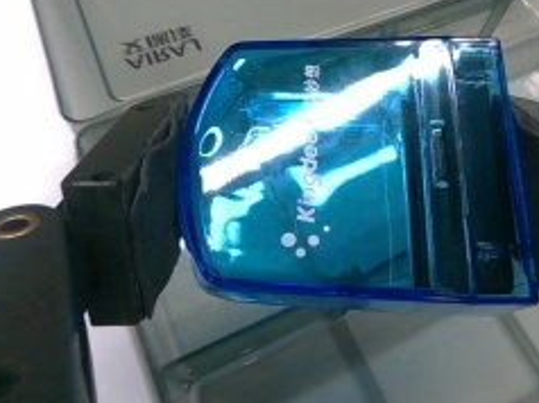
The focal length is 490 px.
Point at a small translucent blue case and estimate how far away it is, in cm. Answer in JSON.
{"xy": [354, 202], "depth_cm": 8.6}
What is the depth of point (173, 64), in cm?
19.1
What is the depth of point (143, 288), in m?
0.079
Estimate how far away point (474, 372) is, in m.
0.146
